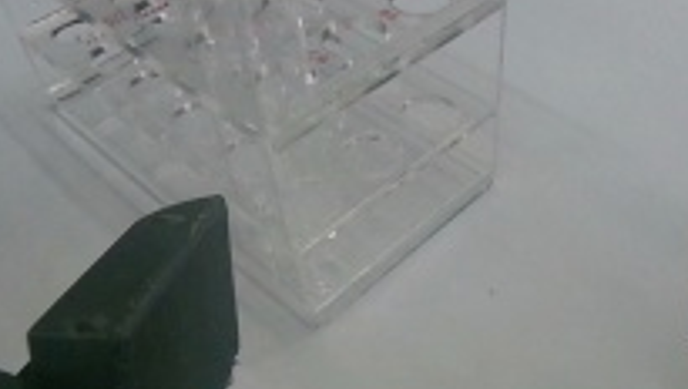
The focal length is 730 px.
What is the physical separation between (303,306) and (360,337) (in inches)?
0.75

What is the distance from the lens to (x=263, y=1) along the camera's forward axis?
0.201m

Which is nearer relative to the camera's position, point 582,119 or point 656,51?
point 582,119

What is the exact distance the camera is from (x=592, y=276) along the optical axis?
0.211 metres

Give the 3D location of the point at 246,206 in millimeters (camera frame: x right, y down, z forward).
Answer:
(-28, 4, 222)

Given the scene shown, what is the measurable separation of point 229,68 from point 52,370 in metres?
0.118

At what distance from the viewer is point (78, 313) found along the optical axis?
0.076 m

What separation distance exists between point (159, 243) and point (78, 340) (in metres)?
0.021

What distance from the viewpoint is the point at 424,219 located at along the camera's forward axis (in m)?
0.230

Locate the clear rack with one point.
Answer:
[276,65]

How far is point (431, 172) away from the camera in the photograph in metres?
0.243

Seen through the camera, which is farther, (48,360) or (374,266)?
(374,266)

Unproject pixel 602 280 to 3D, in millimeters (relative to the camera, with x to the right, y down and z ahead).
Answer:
(77, 25, 210)

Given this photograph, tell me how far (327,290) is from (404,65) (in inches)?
2.78

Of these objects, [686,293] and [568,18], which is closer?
[686,293]

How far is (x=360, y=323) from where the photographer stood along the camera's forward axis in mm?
208

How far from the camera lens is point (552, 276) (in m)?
0.213

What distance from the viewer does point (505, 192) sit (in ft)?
0.782
